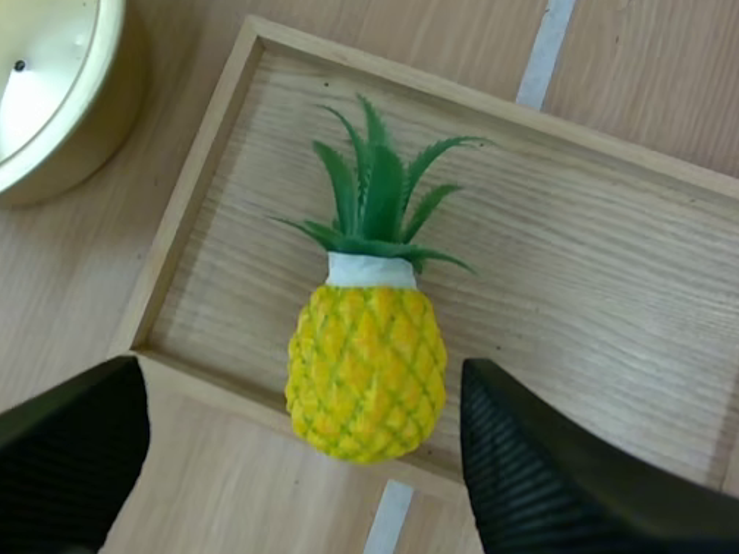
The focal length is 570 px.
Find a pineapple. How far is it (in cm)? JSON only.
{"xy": [365, 390], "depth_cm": 18.4}
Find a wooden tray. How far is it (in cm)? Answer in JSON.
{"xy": [648, 287], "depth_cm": 24.0}
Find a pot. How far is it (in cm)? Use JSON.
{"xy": [19, 52], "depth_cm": 27.5}
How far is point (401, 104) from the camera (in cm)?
25.5
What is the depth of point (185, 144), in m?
0.269
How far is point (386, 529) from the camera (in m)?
0.241
